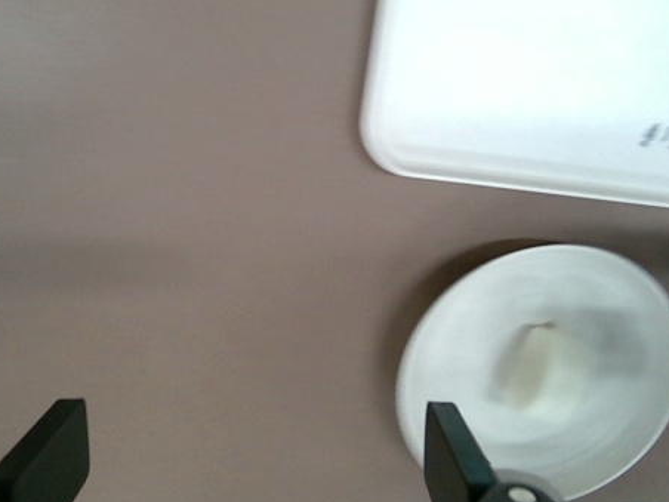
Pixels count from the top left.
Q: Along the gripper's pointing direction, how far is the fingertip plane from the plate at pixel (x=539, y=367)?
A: 23.4 cm more.
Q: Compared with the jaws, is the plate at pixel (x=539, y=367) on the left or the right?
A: The plate at pixel (x=539, y=367)? right.
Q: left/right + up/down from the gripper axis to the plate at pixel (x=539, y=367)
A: Move the gripper 18.4 cm right and 6.4 cm down.
